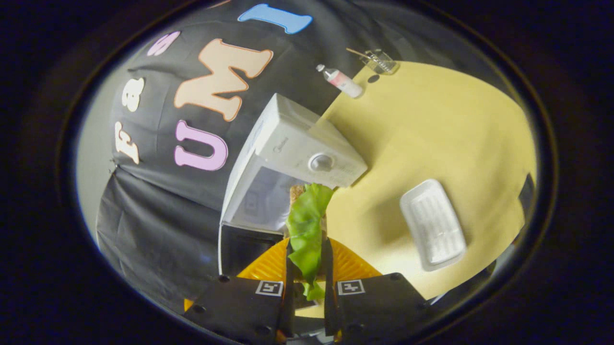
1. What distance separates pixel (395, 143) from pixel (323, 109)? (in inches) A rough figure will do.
About 16 in.
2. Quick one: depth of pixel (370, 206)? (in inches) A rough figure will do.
About 12 in.
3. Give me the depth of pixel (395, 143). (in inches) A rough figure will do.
About 12 in.
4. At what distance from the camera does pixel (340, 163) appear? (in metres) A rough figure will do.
About 0.30 m.
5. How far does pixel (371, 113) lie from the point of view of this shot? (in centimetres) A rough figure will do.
About 39 cm.
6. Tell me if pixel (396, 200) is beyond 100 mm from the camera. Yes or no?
Yes.
